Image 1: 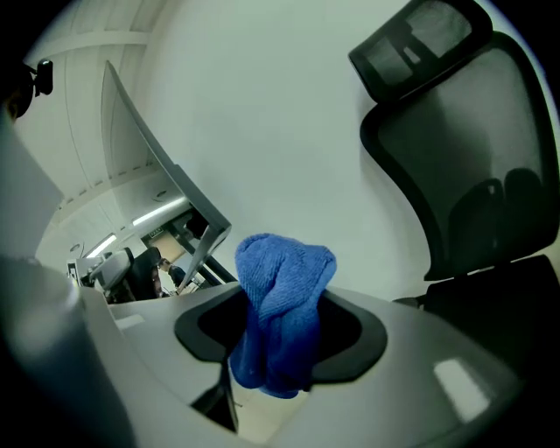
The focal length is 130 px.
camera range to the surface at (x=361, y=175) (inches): 15.0
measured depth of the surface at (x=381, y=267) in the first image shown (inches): 20.3
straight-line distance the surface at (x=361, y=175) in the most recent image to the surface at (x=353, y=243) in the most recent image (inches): 11.2
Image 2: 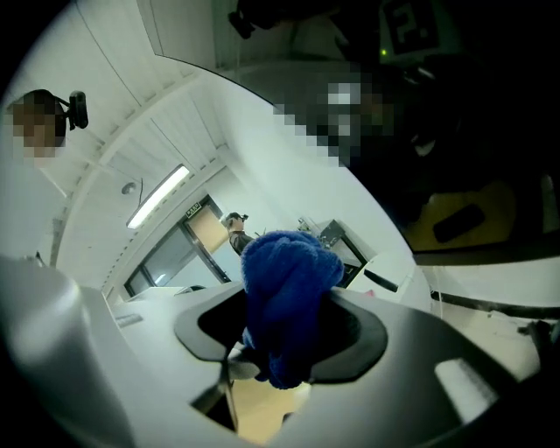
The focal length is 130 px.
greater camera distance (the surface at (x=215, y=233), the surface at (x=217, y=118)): surface at (x=215, y=233)
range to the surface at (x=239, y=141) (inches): 62.0
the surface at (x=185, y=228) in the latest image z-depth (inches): 93.8
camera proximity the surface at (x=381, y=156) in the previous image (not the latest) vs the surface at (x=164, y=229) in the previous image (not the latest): surface at (x=381, y=156) in the previous image (not the latest)
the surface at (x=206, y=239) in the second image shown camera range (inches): 95.5
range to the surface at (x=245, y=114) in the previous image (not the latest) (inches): 16.4
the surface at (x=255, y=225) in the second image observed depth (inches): 91.6
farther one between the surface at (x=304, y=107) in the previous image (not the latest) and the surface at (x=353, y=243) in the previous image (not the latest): surface at (x=353, y=243) in the previous image (not the latest)
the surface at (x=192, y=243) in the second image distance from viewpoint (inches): 94.1
